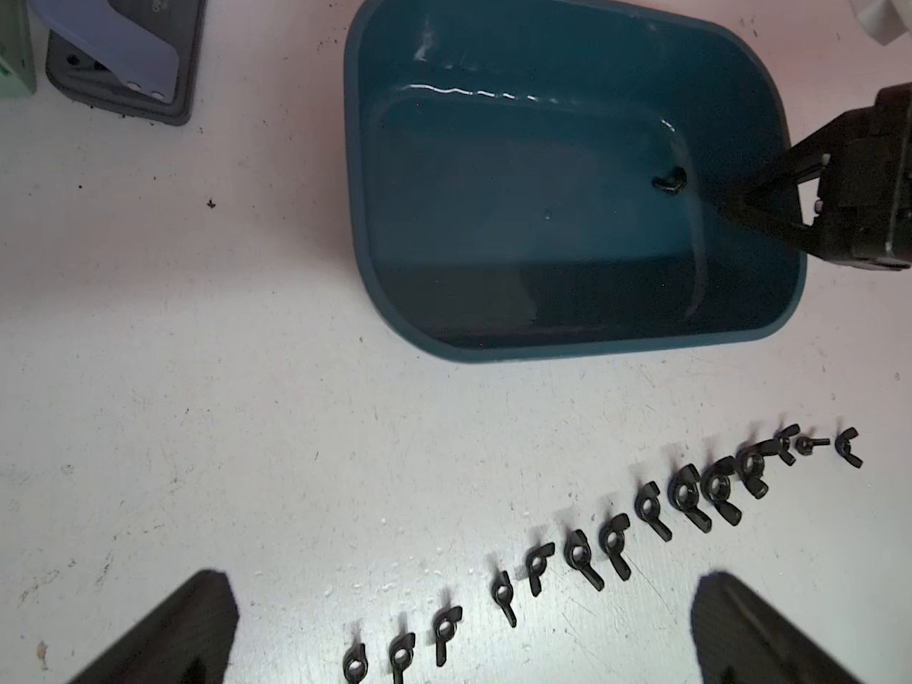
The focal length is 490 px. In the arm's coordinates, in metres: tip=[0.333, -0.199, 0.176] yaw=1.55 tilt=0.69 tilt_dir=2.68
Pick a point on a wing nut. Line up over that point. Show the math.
Wing nut: pixel (671, 182)
Spot straight below the gripper: (354, 477)
Gap right in the image ~ 0.200 m
Gap up in the image ~ 0.170 m
Image right, in the arm's axes = (cos(yaw), sin(yaw)) = (cos(1.55), sin(1.55)) = (0.021, 1.000)
Image up, in the arm's axes = (-sin(yaw), cos(yaw)) = (-1.000, 0.021)
Move = gap right * image right + gap up * image up = 0.200 * (0.021, 1.000) + 0.170 * (-1.000, 0.021) = (-0.166, 0.204) m
Goal = tip + move = (0.333, -0.199) + (-0.166, 0.204) = (0.167, 0.005) m
Length of the move = sqrt((-0.166)**2 + 0.204**2) = 0.263 m
Lined up to begin with (within 0.02 m)? 0.263 >= 0.02, so no
